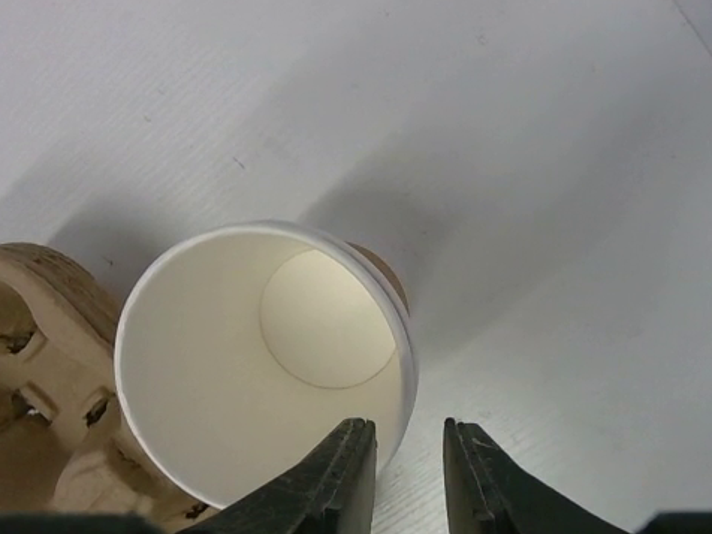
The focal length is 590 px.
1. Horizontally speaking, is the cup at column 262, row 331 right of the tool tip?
no
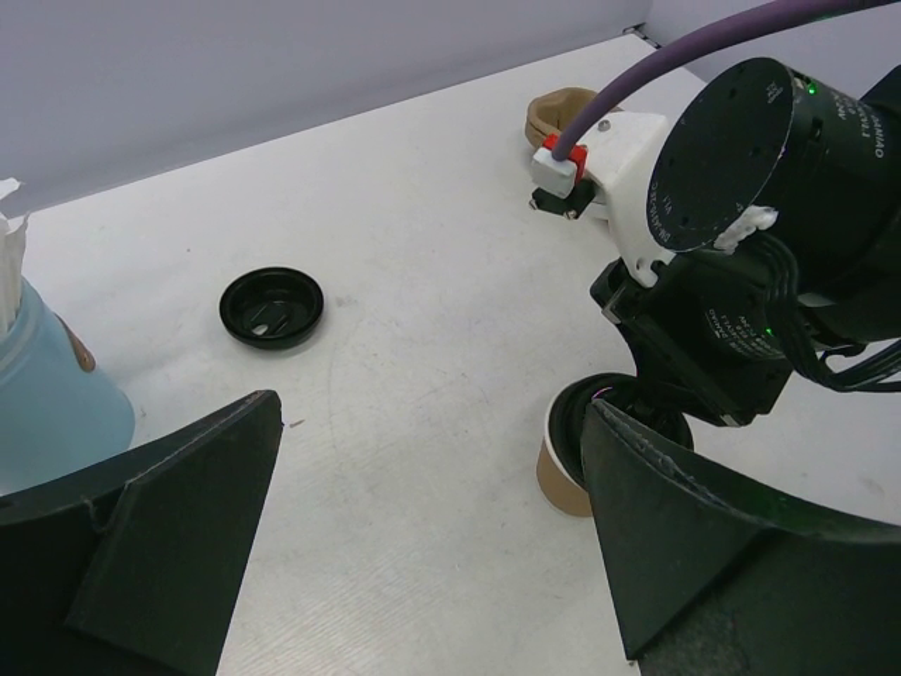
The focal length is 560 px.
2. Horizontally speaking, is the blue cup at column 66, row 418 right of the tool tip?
no
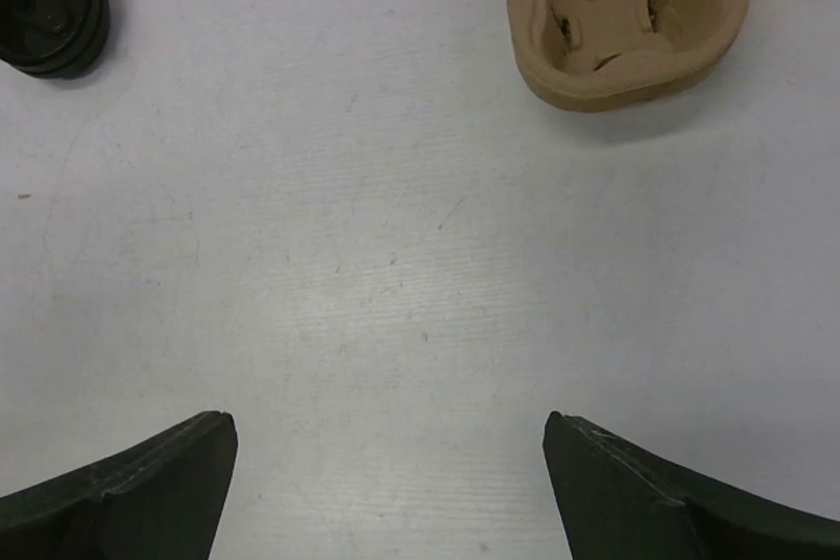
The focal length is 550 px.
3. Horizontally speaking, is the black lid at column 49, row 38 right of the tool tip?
no
